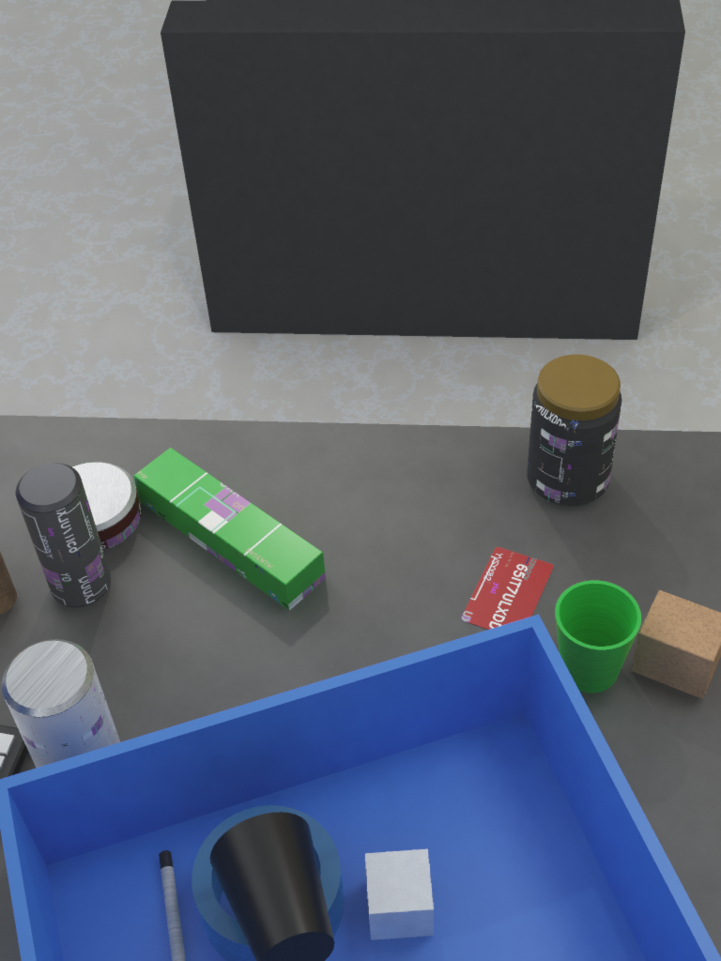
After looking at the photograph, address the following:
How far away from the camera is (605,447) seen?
112.1cm

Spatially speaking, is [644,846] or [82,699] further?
[82,699]

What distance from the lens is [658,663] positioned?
1.029 meters

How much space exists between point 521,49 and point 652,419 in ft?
2.415

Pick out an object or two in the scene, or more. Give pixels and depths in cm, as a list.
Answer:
- box (679, 644): 100.5 cm

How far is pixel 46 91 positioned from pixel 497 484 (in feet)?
8.350

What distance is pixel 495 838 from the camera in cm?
95.9

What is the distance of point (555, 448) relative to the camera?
3.669 ft

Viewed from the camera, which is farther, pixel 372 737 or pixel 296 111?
pixel 296 111

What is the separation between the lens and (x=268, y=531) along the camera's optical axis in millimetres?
1120

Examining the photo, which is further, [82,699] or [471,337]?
[471,337]

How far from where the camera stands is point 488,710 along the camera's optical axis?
100.9 cm

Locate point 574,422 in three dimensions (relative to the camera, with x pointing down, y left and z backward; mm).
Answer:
(-49, -180, -1093)

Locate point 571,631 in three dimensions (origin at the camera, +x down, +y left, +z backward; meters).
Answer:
(0.122, -0.170, -1.049)

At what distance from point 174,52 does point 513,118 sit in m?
0.593

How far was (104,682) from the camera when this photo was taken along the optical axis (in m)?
1.069

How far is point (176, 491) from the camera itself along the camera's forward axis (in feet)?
3.792

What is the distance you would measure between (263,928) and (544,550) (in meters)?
0.452
